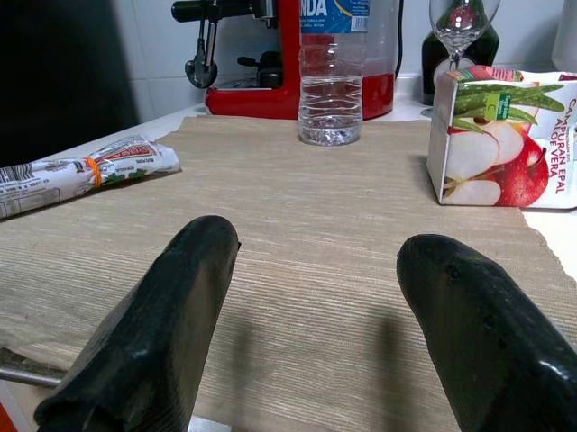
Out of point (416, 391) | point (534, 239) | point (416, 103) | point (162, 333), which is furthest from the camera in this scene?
point (416, 103)

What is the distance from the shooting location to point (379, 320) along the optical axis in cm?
14.0

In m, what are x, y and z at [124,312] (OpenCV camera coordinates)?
(-0.028, 0.018, 0.062)

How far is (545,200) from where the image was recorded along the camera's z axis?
0.196 metres

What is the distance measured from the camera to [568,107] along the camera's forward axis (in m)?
0.183

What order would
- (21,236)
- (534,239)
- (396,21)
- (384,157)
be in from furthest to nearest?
(396,21) → (384,157) → (21,236) → (534,239)

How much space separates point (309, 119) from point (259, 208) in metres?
0.161

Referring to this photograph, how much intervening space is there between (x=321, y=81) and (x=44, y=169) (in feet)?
0.753

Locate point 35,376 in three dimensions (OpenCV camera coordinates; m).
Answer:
(-0.156, 0.103, 0.224)

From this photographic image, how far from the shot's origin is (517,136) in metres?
0.187

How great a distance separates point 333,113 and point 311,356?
0.802ft

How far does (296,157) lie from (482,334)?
0.871 feet

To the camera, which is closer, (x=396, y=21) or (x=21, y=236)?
(x=21, y=236)

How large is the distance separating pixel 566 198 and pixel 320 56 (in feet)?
0.715

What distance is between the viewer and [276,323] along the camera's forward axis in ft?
0.497

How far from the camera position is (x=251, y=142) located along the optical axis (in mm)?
372

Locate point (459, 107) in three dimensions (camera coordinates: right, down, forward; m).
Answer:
(0.089, -0.054, 0.188)

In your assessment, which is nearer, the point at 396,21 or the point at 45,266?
the point at 45,266

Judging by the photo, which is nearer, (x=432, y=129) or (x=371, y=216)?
(x=371, y=216)

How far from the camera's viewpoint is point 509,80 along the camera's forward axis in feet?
0.597

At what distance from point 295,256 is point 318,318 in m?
0.032

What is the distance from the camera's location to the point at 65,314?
0.183 meters

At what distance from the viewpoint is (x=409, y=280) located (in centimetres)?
9.8
